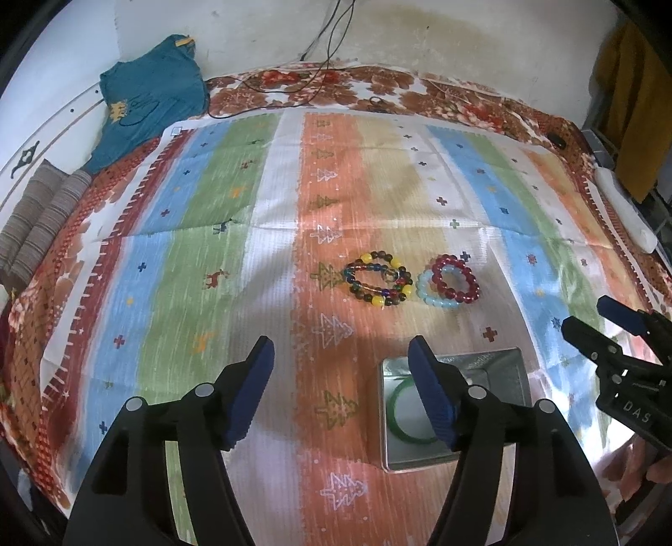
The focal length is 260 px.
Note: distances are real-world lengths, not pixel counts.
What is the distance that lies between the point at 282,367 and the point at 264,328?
0.05 m

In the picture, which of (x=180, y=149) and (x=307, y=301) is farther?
(x=180, y=149)

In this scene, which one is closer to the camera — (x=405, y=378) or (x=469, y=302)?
(x=405, y=378)

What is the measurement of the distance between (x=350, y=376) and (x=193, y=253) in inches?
9.91

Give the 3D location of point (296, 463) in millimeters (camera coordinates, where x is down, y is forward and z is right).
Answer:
(165, 183, -39)

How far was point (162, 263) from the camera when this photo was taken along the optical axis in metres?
0.29

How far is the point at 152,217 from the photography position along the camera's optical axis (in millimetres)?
342

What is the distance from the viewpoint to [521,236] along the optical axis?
1.187 feet

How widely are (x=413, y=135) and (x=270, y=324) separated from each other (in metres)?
0.52

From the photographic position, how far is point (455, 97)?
2.150 ft

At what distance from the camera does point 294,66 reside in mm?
672

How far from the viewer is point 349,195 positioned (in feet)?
1.25

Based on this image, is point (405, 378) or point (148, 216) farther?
point (148, 216)

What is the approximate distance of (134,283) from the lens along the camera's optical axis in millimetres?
273

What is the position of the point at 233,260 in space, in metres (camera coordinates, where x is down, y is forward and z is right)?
(-0.021, 0.302, -0.133)

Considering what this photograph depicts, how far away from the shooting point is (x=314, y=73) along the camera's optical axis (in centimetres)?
67.7

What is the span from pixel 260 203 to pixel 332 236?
0.12 meters

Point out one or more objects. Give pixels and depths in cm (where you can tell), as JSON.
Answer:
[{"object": "brown flowered sheet", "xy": [441, 96], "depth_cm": 65.3}, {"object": "striped cloth", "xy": [210, 260], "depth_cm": 30.0}, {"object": "teal garment", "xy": [146, 104]}, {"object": "green bangle", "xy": [398, 420]}]
